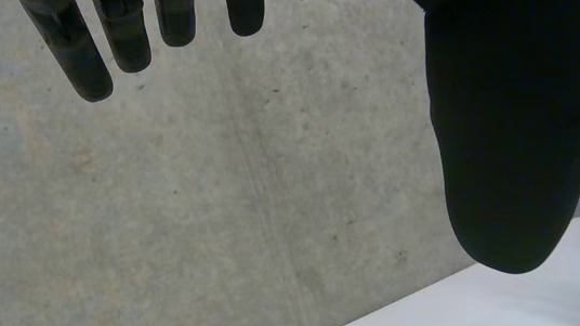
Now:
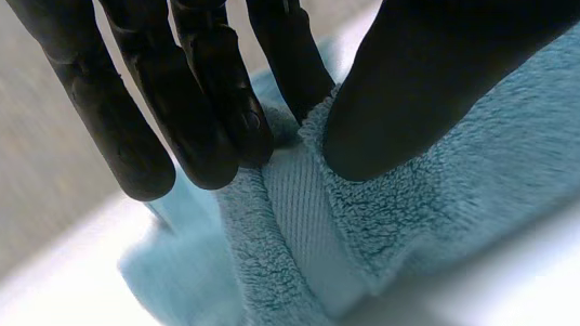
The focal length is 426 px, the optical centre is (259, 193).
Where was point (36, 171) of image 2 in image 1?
out of view
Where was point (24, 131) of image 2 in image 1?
[117, 324]
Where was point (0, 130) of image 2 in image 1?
[98, 318]
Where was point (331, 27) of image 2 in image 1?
[418, 282]
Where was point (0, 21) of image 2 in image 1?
[134, 227]
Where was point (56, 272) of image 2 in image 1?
out of view
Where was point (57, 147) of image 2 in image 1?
out of view
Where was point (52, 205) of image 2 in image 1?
out of view
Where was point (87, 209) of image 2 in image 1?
out of view
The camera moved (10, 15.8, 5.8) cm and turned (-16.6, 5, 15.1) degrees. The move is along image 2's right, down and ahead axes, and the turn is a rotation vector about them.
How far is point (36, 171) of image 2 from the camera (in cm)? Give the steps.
Match in image 1: out of view, so can't triangulate
Depth by eye ≈ 62.8 cm
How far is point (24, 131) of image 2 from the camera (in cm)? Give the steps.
Match in image 1: (117, 324)
Lens distortion: small
With the camera's turn undone = (117, 324) rotated by (16.6, -5, -15.1) degrees = (107, 236)
Disparity in y = 236 - 131 = 105 px
Pixels from centre = 236 - 193 = 43 px
Depth = (focal length × move down - pixels from centre × move ahead) / disparity = (426 × 15.8 - 43 × 5.8) / 105 = (6730.8 - 249.4) / 105 = 6481.4 / 105 = 61.7 cm
